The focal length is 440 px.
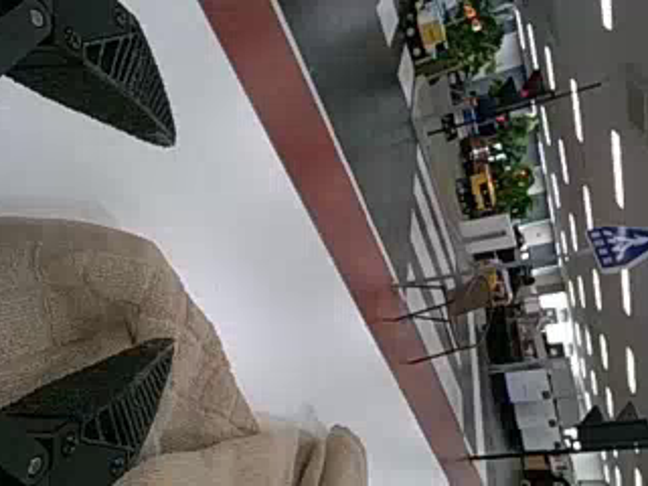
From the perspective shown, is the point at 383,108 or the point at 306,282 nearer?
the point at 306,282

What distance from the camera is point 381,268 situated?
3.54 meters

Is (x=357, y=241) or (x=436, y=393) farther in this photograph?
(x=436, y=393)

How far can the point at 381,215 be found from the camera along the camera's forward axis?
3888 mm

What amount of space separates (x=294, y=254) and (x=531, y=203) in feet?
33.15

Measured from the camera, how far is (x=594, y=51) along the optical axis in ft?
19.46

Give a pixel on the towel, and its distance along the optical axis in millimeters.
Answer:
[73, 294], 230 millimeters

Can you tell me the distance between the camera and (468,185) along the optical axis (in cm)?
916.0

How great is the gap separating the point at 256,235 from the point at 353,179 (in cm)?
302.0

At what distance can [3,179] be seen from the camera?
224 mm

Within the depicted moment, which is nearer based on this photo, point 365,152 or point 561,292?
point 365,152

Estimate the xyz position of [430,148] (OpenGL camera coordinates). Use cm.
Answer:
(175.4, 154.8, -713.6)

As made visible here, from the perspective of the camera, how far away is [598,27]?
5.53 metres

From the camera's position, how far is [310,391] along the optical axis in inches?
17.89

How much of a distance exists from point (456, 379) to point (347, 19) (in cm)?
439.0

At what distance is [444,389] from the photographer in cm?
471.5

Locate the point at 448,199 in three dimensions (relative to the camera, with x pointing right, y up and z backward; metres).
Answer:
(2.250, 0.784, -7.815)

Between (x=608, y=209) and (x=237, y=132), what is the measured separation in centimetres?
810.8
